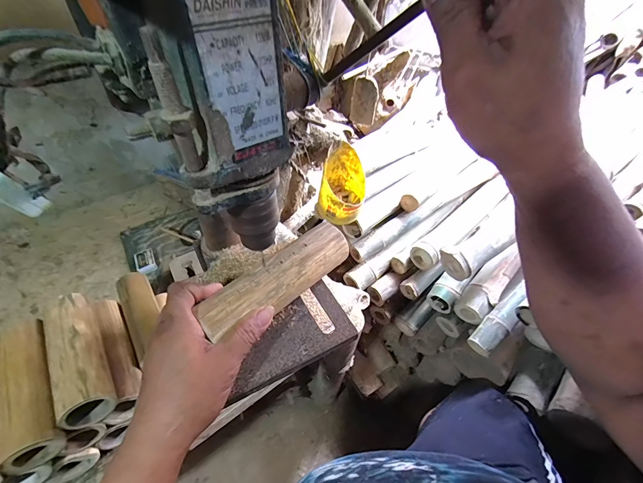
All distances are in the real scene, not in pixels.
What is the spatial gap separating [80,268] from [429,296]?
76.6 centimetres

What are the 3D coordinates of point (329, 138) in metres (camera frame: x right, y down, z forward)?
(0.014, -0.191, 0.594)

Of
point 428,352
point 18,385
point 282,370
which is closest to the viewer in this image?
point 282,370

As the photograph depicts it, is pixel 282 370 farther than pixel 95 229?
No

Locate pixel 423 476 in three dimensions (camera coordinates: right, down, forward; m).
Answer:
(0.101, 0.232, 0.315)

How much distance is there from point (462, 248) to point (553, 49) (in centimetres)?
53.1

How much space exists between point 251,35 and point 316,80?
0.095m

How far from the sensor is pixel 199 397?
0.244 metres

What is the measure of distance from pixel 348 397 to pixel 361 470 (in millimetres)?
710

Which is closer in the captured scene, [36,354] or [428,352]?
[36,354]

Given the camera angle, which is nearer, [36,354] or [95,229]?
[36,354]

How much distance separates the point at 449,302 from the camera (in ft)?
2.304

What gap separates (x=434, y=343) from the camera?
0.789 metres

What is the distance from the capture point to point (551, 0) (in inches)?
5.62

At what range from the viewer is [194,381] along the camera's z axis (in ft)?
0.801

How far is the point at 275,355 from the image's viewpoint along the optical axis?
1.013 ft

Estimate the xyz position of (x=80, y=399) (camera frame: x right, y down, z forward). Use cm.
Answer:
(-26.5, 17.4, 35.1)

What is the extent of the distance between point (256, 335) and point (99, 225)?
69.4 centimetres

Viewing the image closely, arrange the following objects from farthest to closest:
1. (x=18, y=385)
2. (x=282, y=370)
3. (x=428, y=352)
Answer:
(x=428, y=352) → (x=18, y=385) → (x=282, y=370)

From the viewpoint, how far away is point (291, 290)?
322mm

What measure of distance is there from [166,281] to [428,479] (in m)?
0.580

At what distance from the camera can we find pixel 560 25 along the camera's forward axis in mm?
144

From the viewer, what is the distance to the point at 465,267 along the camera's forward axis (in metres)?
0.617
